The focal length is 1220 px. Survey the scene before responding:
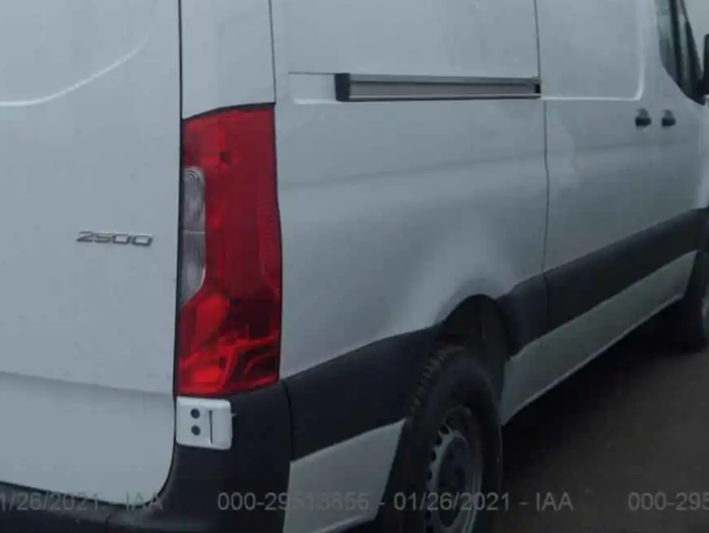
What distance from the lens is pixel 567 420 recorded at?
5785mm

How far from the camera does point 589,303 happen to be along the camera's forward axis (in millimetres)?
4805

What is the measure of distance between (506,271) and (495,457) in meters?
0.58

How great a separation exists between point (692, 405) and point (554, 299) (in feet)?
6.69

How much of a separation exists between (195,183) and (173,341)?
0.35 meters

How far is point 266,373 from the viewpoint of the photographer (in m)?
2.70

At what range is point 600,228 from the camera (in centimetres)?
491

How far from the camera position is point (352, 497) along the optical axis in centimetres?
308

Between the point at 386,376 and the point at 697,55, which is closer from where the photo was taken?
the point at 386,376

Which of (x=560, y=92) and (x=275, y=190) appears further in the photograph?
(x=560, y=92)

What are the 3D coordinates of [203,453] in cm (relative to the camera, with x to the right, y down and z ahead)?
(-33, 40, 264)

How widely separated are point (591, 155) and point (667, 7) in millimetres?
1729

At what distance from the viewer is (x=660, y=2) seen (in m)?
5.99

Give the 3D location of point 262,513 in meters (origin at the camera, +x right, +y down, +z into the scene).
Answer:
(-0.21, 0.55, 2.75)

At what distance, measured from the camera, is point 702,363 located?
6947mm

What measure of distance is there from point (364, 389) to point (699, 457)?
2.73 m

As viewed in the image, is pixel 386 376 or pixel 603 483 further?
pixel 603 483

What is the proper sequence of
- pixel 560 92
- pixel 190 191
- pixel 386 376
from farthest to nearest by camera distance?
pixel 560 92
pixel 386 376
pixel 190 191

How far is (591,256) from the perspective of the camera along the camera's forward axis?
4.82 metres

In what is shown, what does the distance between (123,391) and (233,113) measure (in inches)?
26.4

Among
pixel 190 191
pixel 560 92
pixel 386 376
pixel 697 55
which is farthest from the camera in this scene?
pixel 697 55

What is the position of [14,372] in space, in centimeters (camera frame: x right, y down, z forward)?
(-80, 25, 281)

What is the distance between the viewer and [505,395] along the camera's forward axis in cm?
410
